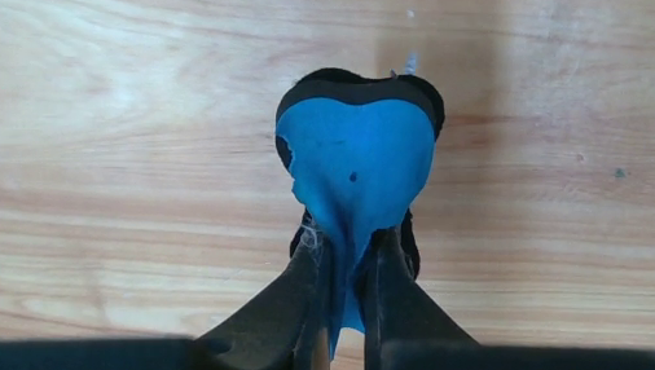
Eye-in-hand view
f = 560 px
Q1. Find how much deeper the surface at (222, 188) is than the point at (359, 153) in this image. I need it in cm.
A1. approximately 8.1 cm

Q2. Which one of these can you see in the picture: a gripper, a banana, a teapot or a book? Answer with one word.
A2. Gripper

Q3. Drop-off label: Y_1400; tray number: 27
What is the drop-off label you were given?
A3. The drop-off label is Y_1400.

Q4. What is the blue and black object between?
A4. It is between the two fingers of the gripper.

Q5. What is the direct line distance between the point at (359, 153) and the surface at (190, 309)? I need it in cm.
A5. approximately 13.5 cm

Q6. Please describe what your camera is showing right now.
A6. A dark two-fingered gripper is pinching a blue and black object with a rounded, heart-like end above a light wood-grain surface.

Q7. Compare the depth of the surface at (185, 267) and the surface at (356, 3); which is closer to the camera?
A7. the surface at (356, 3)

